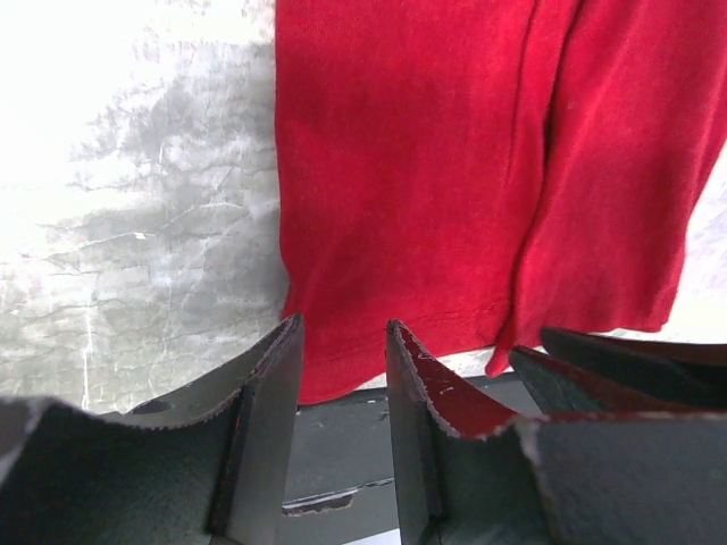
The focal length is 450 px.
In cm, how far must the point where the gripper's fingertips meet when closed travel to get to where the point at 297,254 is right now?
3.7

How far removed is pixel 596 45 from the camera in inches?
6.96

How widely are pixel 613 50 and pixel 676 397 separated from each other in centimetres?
14.0

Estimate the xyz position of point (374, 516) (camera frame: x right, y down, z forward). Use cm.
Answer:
(0.8, 15.0, 27.5)

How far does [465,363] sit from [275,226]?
140mm

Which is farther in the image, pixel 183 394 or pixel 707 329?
pixel 707 329

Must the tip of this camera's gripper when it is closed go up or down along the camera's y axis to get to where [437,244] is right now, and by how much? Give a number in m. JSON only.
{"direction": "up", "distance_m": 0.031}

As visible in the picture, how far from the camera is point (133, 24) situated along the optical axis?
0.122 m

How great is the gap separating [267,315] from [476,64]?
126mm

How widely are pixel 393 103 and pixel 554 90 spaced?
0.074 m

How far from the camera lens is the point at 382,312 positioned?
196 mm

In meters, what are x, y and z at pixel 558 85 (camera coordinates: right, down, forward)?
(0.080, -0.077, 0.180)

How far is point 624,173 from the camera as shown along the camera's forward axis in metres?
0.219

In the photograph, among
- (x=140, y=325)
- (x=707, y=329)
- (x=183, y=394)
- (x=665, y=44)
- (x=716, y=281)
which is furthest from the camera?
(x=707, y=329)

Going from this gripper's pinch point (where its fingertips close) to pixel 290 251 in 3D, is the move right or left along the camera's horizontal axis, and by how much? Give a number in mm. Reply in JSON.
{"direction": "left", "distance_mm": 21}

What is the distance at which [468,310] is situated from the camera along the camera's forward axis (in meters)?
0.217

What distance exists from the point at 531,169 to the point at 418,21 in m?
0.081

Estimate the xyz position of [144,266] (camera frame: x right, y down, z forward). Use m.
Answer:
(-0.076, -0.003, 0.155)

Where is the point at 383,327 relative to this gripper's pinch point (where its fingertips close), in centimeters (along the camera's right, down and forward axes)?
(1.6, 0.6, 5.1)

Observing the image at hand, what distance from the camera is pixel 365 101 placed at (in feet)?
0.504

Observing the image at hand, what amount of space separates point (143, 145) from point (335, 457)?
17.9 centimetres

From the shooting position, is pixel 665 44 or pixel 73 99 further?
pixel 665 44

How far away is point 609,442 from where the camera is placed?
3.2cm

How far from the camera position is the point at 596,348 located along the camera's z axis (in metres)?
0.194

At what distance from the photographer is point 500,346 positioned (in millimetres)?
237

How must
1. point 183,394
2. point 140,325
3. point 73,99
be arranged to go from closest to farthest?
point 183,394 → point 73,99 → point 140,325

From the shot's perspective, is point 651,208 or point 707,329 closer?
point 651,208
